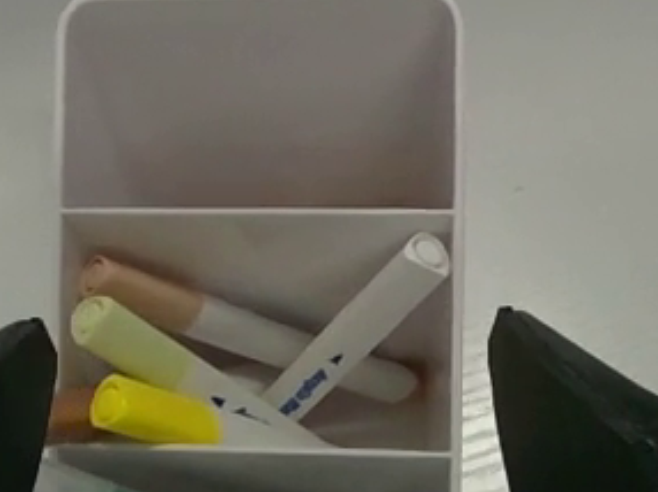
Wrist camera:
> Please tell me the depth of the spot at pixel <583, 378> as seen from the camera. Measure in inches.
roughly 4.5 in
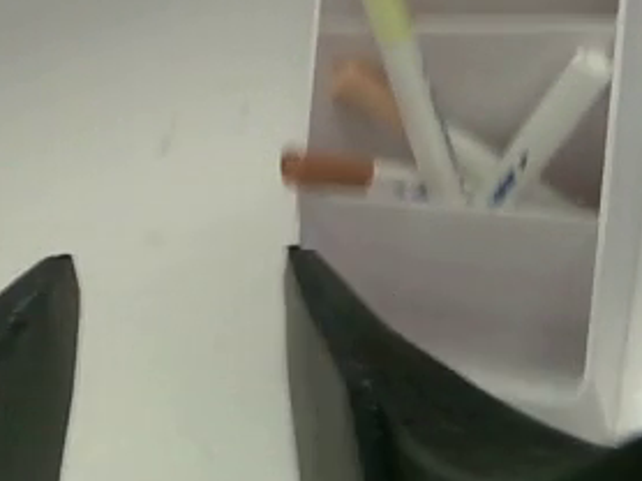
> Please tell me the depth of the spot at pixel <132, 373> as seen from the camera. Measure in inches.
roughly 15.6 in
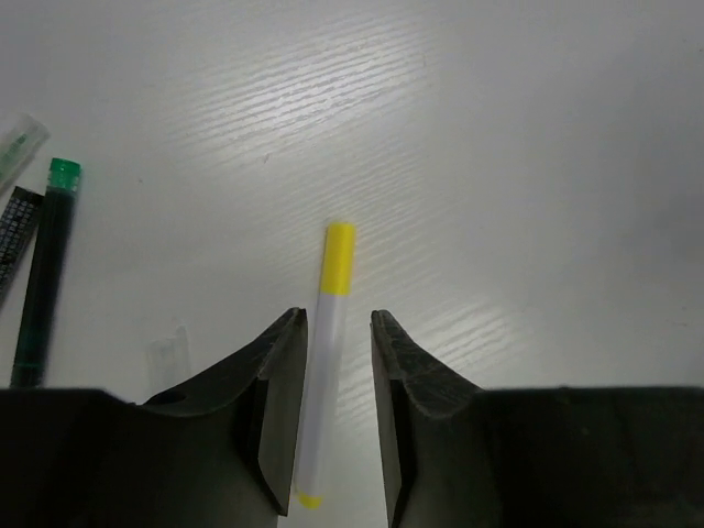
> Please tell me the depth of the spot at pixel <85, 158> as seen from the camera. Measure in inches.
roughly 6.5 in
